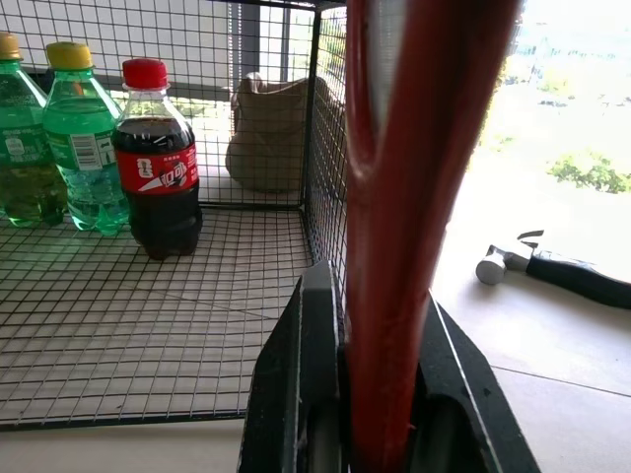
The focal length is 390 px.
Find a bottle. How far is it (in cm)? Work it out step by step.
Position in the image: (154, 138)
Edge pixels: (137, 59), (177, 254)
Apparent span = sqrt((177 - 137)^2 + (254 - 59)^2) = 199 px
True span: about 14.9 cm
Distance = focal length * true span / apparent span = 390 * 14.9 / 199 = 29.2 cm
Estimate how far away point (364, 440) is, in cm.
6.0
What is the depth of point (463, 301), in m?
0.32
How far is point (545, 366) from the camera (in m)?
0.27
